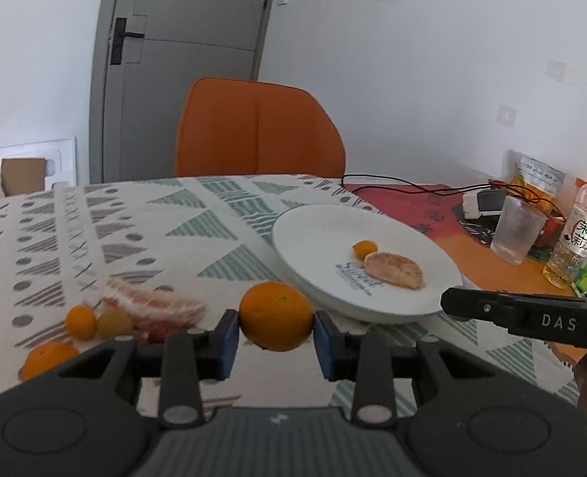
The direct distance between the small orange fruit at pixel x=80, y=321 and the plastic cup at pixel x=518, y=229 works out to 60 cm.
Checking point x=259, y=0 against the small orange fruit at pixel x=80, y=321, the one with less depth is the small orange fruit at pixel x=80, y=321.
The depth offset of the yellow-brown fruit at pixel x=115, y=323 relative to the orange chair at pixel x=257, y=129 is -63 cm.
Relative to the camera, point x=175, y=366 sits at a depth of 8 cm.
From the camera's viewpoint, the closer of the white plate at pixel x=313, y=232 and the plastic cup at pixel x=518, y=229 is the white plate.
